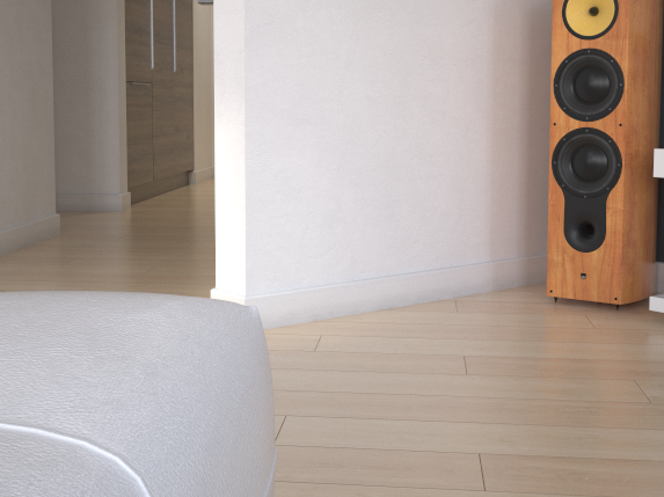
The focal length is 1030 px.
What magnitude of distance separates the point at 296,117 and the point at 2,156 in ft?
6.08

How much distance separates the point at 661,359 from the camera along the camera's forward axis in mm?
2574

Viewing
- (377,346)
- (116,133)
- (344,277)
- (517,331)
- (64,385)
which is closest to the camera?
(64,385)

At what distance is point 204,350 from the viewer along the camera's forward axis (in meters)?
0.95

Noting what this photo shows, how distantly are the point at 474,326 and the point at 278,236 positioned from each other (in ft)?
1.99

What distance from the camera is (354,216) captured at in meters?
3.06

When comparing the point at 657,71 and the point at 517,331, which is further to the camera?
the point at 657,71

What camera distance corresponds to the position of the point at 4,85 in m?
4.21

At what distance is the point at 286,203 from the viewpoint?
9.48ft

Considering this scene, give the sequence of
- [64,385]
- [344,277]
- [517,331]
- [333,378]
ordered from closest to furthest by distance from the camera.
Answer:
1. [64,385]
2. [333,378]
3. [517,331]
4. [344,277]

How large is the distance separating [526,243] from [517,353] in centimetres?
102

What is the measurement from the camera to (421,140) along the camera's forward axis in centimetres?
320

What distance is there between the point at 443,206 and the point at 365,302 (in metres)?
0.43

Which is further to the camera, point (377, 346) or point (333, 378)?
point (377, 346)

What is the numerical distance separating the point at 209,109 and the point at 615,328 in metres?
5.83

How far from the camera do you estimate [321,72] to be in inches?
115

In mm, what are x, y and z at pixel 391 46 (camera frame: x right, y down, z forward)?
(178, -608, 3077)

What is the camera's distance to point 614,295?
3.13 metres

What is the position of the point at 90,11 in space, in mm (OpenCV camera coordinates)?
(-1377, -1357, 5762)

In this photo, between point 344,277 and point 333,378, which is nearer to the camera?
point 333,378

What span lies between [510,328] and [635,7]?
1.01m

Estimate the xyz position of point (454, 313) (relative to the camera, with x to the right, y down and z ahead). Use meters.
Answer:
(0.37, 0.19, 3.11)

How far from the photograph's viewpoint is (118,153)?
231 inches
